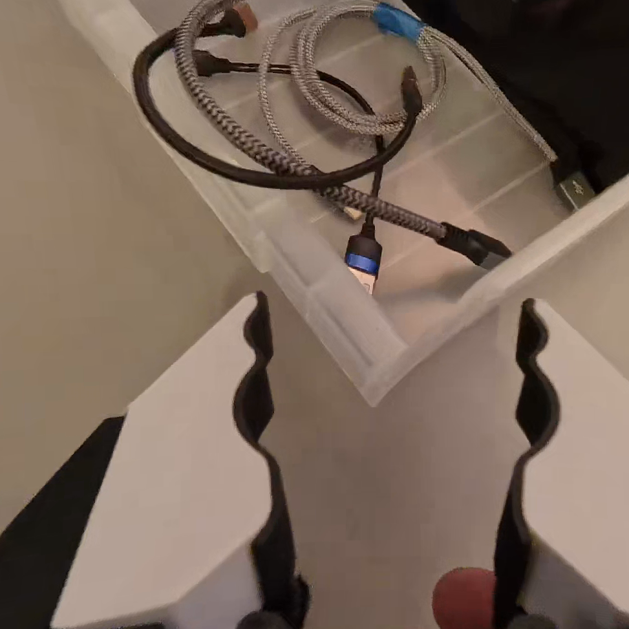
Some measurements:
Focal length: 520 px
The camera sees the point at [562, 476] at a depth of seven centimetres.
The vector from the point at [105, 101] to the point at [28, 327] has a length of eleven centimetres.
The actual distance between the point at [421, 544] and the point at [547, 603] is close to twelve centimetres.
The camera is separated from the point at [547, 603] by six centimetres.
The point at [478, 128] lies at a distance from the point at [63, 454] of about twenty-two centimetres.
The camera sees the point at [28, 327] at a depth of twenty-one centimetres.
